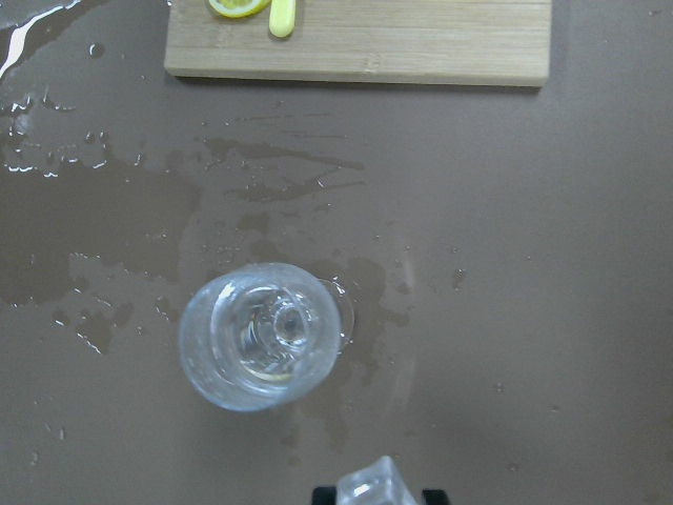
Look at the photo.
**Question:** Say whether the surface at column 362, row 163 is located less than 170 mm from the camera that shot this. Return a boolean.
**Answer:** False

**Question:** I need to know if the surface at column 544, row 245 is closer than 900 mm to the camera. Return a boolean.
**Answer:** True

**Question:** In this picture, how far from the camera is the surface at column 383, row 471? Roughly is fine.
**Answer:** 183 mm.

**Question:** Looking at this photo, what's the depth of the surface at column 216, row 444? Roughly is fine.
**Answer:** 415 mm.

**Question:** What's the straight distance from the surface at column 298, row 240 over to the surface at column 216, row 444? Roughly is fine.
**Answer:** 188 mm.

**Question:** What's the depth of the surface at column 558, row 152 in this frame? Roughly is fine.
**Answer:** 400 mm.

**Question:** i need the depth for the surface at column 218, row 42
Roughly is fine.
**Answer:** 428 mm.

